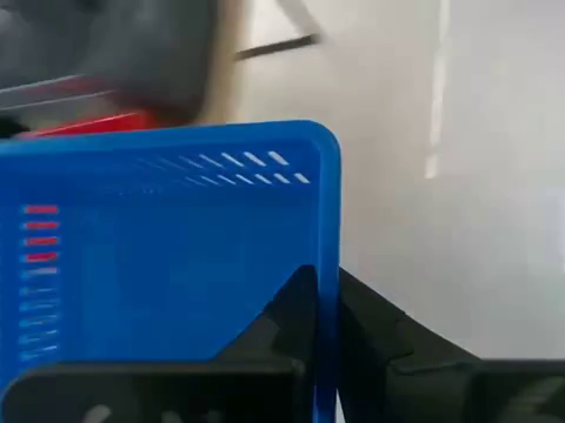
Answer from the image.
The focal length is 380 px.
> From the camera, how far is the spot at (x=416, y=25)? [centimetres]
40.7 centimetres from the camera.
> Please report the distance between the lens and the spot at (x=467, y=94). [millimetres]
Looks like 375 millimetres.
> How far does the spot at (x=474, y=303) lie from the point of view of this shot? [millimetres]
Roughly 355 millimetres.
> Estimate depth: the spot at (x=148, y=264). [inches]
Somewhere near 6.9 inches.
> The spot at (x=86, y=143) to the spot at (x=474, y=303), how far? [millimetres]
roughly 358 millimetres
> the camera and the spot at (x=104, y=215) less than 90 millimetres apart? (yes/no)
no
